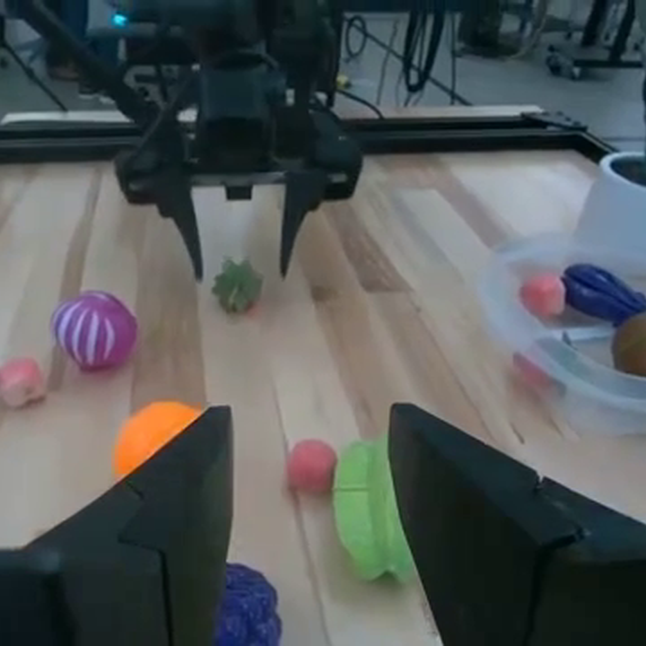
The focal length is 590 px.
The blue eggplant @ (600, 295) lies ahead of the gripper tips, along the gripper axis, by 29.9 cm.
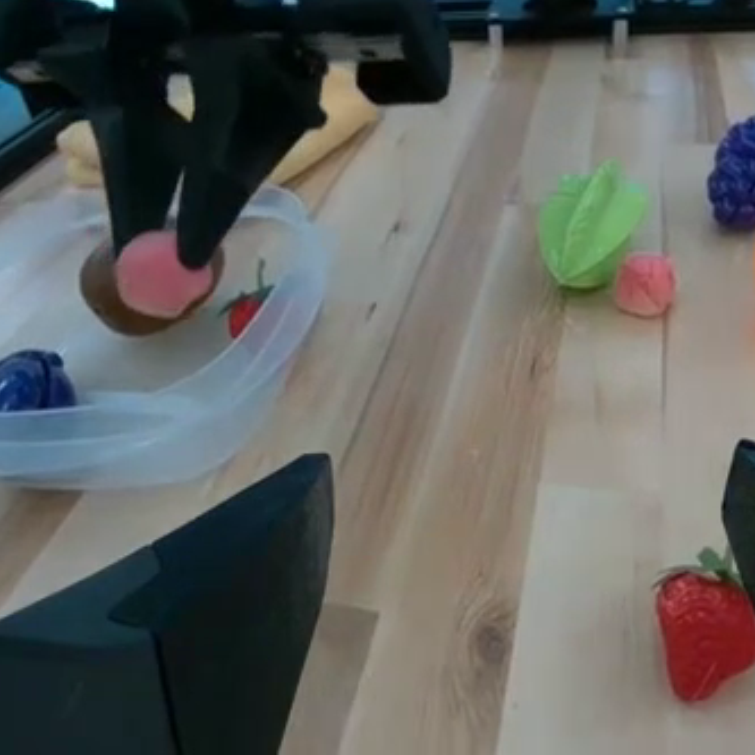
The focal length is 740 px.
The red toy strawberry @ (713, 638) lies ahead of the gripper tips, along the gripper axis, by 6.2 cm.
